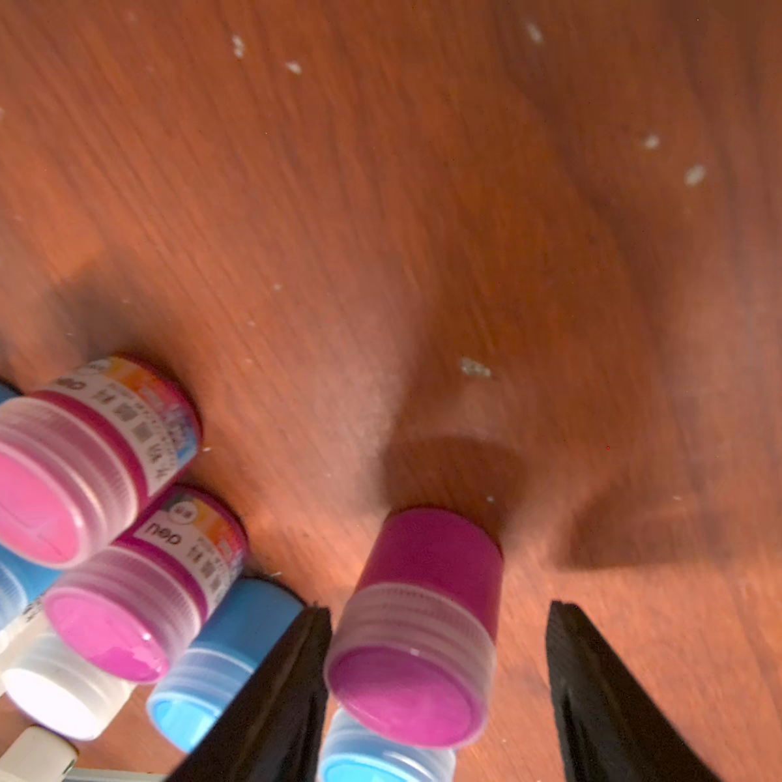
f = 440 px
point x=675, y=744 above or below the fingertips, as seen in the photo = below
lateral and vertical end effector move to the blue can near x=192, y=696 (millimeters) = left by 64 and down by 25
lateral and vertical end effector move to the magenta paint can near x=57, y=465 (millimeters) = left by 74 and up by 39
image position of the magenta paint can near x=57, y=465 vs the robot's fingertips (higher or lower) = higher
